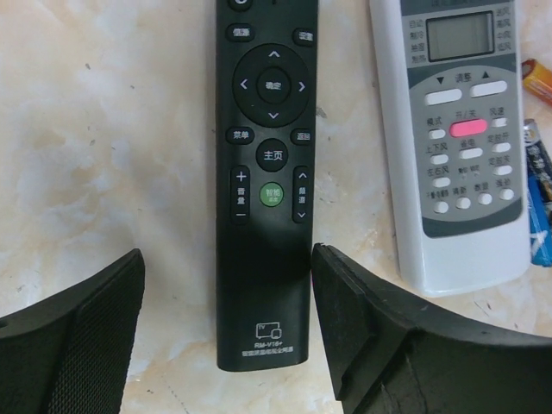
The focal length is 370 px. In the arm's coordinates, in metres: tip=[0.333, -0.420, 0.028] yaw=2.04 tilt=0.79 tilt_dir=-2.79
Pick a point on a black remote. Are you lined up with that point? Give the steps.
Black remote: pixel (266, 28)
Where the gripper would land if lowered vertically: (232, 255)
Gap right in the picture: about 0.011 m
Gap up in the picture: about 0.085 m
Picture right, in the arm's axes = (cos(yaw), sin(yaw)) = (cos(2.04), sin(2.04)) = (-0.452, 0.892)
Picture up, in the arm's axes = (-sin(yaw), cos(yaw)) = (-0.892, -0.452)
Move = gap right * picture right + gap up * picture up = 0.011 * (-0.452, 0.892) + 0.085 * (-0.892, -0.452) = (-0.081, -0.029) m
Target = tip + move = (0.333, -0.420) + (-0.081, -0.029) = (0.252, -0.449) m
Length of the move = sqrt((-0.081)^2 + (-0.029)^2) = 0.086 m
Lined up (within 0.02 m)? 0.086 >= 0.02, so no
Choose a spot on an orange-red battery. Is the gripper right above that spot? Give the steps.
Orange-red battery: pixel (548, 86)
Where the gripper would land if lowered vertically: (232, 255)
Gap right in the picture: about 0.132 m
Gap up in the picture: about 0.070 m
Picture right, in the arm's axes = (cos(yaw), sin(yaw)) = (cos(2.04), sin(2.04)) = (-0.452, 0.892)
Picture up, in the arm's axes = (-sin(yaw), cos(yaw)) = (-0.892, -0.452)
Move = gap right * picture right + gap up * picture up = 0.132 * (-0.452, 0.892) + 0.070 * (-0.892, -0.452) = (-0.122, 0.086) m
Target = tip + move = (0.333, -0.420) + (-0.122, 0.086) = (0.211, -0.334) m
Length of the move = sqrt((-0.122)^2 + 0.086^2) = 0.149 m
Lined up (within 0.02 m)? 0.149 >= 0.02, so no
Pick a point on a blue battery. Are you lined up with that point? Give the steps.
Blue battery: pixel (545, 258)
Where the gripper would land if lowered vertically: (232, 255)
Gap right in the picture: about 0.140 m
Gap up in the picture: about -0.004 m
Picture right, in the arm's axes = (cos(yaw), sin(yaw)) = (cos(2.04), sin(2.04)) = (-0.452, 0.892)
Picture up, in the arm's axes = (-sin(yaw), cos(yaw)) = (-0.892, -0.452)
Move = gap right * picture right + gap up * picture up = 0.140 * (-0.452, 0.892) + (-0.004) * (-0.892, -0.452) = (-0.060, 0.127) m
Target = tip + move = (0.333, -0.420) + (-0.060, 0.127) = (0.273, -0.293) m
Length of the move = sqrt((-0.060)^2 + 0.127^2) = 0.140 m
Lined up (within 0.02 m)? 0.140 >= 0.02, so no
